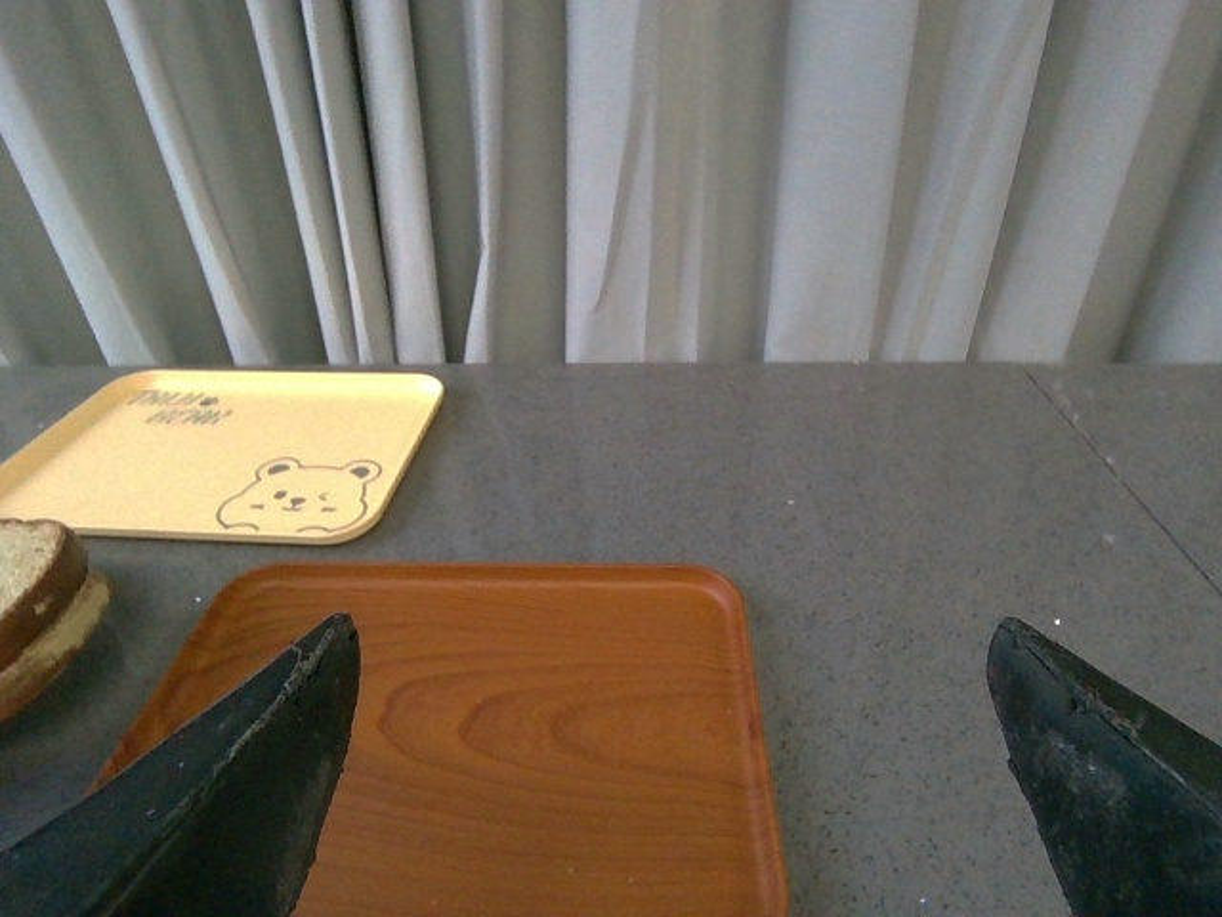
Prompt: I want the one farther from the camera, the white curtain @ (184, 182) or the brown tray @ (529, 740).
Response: The white curtain

